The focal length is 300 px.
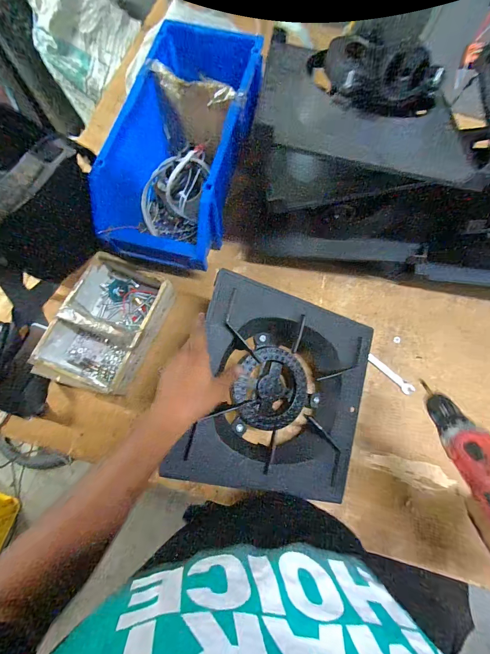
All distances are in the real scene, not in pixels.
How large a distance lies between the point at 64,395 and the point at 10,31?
52.15 inches

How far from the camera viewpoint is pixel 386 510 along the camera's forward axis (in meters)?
0.499

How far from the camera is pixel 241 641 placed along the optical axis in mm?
169

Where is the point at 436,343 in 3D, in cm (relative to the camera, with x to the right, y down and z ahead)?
(37.5, 3.3, 58.9)

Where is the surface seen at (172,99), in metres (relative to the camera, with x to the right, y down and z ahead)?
(-0.131, -0.414, 0.547)

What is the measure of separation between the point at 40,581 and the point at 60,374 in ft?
0.898

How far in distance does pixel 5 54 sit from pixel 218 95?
1141 millimetres

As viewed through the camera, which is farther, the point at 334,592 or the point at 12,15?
the point at 12,15

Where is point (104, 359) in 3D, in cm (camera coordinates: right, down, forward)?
(-26.3, 6.0, 56.2)

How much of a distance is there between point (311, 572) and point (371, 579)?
2.31 inches

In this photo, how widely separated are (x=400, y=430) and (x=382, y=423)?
0.105 feet

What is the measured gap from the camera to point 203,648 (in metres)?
0.161

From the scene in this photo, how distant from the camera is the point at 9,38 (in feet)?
3.429

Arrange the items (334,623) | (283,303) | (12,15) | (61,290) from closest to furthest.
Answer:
(334,623)
(283,303)
(61,290)
(12,15)

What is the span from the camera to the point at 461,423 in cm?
38.0

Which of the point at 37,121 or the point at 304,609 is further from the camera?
the point at 37,121

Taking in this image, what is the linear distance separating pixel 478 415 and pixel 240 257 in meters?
0.531

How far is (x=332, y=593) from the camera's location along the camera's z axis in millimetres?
221

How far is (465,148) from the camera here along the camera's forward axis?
450 mm

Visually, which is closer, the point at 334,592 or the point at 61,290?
the point at 334,592

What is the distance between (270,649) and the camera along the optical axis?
169 millimetres

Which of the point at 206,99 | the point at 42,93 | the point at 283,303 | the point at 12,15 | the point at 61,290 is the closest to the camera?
the point at 283,303

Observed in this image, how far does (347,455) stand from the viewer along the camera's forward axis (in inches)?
19.39
